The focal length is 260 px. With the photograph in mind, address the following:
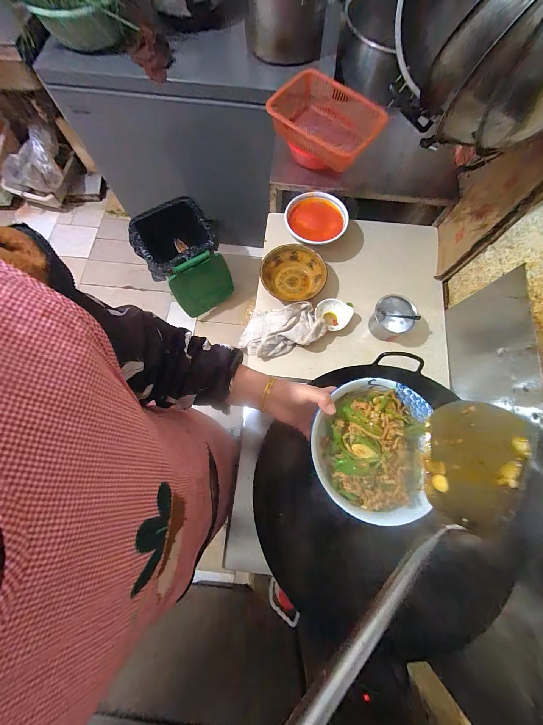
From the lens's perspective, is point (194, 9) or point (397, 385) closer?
point (397, 385)

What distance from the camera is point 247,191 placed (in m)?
1.278

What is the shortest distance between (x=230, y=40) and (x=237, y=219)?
0.630 m

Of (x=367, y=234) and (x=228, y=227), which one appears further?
(x=228, y=227)

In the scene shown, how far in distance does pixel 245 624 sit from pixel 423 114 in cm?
138.6

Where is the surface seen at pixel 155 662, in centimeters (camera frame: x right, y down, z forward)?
(-30.5, 78.5, 69.2)

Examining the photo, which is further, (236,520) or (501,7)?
(236,520)

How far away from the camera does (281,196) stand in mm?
867

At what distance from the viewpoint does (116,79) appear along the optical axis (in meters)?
0.867

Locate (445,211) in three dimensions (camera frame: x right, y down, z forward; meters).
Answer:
(0.524, -0.455, 0.795)

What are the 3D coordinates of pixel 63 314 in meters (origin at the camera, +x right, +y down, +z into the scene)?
(-0.138, -0.032, 0.174)

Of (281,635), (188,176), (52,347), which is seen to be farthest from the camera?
(188,176)

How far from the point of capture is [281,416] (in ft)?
1.447

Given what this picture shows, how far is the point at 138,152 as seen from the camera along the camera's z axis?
117.6 centimetres

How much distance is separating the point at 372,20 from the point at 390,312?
117.9 cm

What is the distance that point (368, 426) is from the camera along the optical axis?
0.379 m

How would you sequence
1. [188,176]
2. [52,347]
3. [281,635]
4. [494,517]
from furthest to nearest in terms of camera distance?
[188,176], [281,635], [494,517], [52,347]

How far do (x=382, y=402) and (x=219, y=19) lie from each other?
1318 millimetres

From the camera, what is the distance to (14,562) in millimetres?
135

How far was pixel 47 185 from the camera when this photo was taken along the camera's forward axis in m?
1.345

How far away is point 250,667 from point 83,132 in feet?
6.494

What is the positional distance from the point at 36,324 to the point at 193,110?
1170 millimetres

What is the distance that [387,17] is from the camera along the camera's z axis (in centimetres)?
98.1
